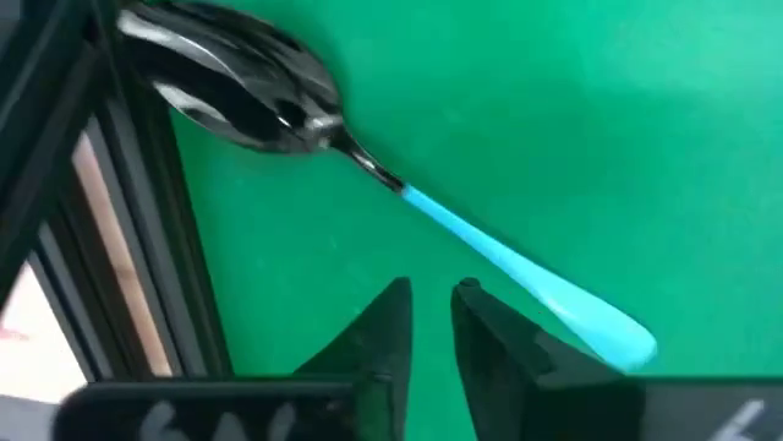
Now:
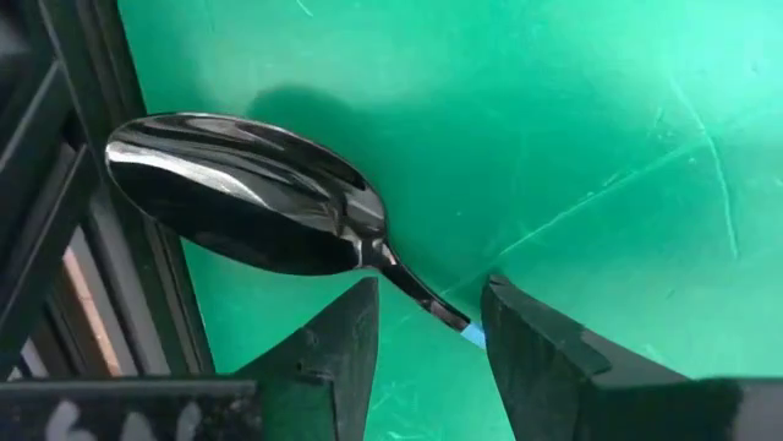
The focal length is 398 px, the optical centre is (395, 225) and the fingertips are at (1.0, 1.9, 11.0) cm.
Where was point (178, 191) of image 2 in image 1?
[169, 63]
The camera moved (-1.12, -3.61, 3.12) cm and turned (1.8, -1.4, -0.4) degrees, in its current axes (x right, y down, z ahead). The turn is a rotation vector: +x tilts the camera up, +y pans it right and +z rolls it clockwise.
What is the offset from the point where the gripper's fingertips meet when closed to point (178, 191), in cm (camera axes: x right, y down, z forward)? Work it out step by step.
In image 1: (169, 63)
Lens distortion: small
Corrected for the turn = (169, 63) rotated by (-1.8, 1.4, 0.4) degrees = (185, 78)
Shift in y = 78 - 191 = -113 px
Pixels from centre = 78 - 225 = -147 px
Depth = (focal length * move down - pixels from centre * move ahead) / shift = (398 * (-3.61) - (-147) * 3.12) / (-113) = (-1436.78 - (-458.64)) / (-113) = -978.14 / (-113) = 8.7 cm
Right of the camera = (x - centre x) * depth / focal length = (178 - 395) * 8.7 / 398 = -4.7 cm
Down from the camera = (y - centre y) * depth / focal length = (191 - 225) * 8.7 / 398 = -0.7 cm
Offset = (right, down, depth) - fingertips = (-4.7, -0.7, 8.7) - (1.0, 1.9, 11.0) = (-5.7, -2.6, -2.3) cm
Is that point where the fingertips would close? no
